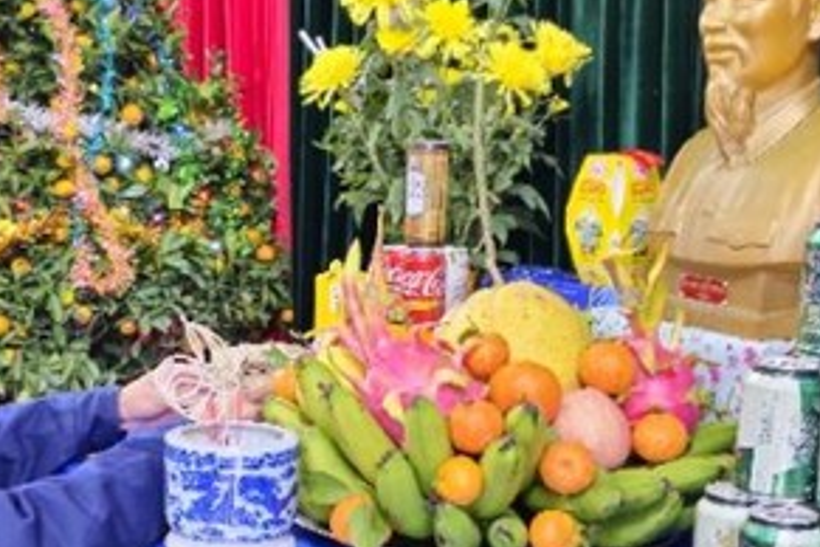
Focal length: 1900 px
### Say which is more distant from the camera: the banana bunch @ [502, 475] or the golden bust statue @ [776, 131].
the golden bust statue

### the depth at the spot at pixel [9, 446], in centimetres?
214.0 cm

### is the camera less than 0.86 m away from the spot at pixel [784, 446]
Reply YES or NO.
NO

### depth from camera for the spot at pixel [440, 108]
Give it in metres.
2.517 m

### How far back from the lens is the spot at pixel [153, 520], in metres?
1.848 m

